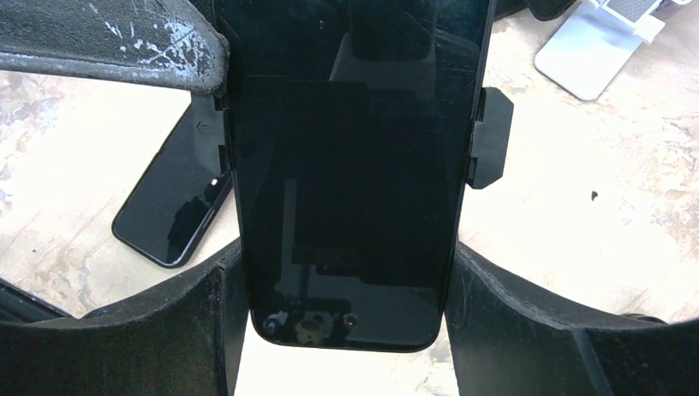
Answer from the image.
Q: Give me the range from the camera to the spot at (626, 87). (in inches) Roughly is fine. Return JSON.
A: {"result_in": 14}
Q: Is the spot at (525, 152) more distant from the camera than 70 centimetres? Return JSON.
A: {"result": false}
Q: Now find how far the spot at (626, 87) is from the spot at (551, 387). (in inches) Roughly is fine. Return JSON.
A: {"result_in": 15}
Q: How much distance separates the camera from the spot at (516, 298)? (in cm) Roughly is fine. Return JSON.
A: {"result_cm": 8}
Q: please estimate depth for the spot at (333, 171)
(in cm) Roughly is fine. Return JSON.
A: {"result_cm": 11}
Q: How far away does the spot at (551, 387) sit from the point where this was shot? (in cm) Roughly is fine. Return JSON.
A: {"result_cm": 7}
